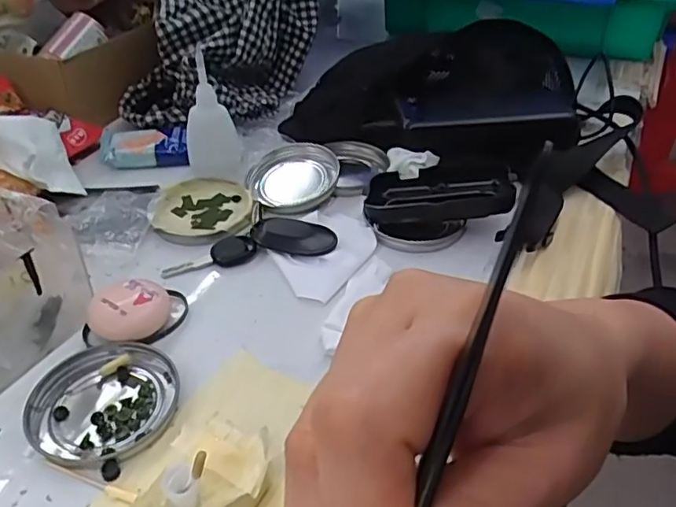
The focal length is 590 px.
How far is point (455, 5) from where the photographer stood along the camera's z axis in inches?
27.54

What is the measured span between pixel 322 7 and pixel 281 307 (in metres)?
0.752

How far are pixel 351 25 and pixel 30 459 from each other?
0.888 meters

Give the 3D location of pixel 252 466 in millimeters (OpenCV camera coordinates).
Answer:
(-38, 94, 261)

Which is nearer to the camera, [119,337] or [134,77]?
[119,337]

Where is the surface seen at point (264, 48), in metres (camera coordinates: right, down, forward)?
(-0.074, -0.207, 0.597)

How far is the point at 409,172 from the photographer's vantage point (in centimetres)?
49.3

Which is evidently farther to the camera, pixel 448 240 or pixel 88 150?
pixel 88 150

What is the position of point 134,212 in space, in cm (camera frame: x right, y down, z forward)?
(-16.0, -3.2, 46.3)

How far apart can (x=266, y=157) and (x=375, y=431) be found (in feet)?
1.399

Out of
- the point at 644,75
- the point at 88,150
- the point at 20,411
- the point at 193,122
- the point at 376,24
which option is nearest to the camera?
the point at 20,411

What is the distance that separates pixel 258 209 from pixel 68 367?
7.17 inches

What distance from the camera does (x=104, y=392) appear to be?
0.339 m

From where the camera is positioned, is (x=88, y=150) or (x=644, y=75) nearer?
(x=88, y=150)

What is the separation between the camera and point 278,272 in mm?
415

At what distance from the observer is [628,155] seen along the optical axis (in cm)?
54.2

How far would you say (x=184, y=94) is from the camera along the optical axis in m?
0.565

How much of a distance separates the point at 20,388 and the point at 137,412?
75 mm

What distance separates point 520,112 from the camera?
1.664 feet

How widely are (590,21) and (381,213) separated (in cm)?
41.9

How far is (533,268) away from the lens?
1.319 ft

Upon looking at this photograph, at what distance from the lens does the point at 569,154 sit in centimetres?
49.6

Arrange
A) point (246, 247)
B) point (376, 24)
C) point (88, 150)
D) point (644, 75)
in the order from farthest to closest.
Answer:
point (376, 24) → point (644, 75) → point (88, 150) → point (246, 247)
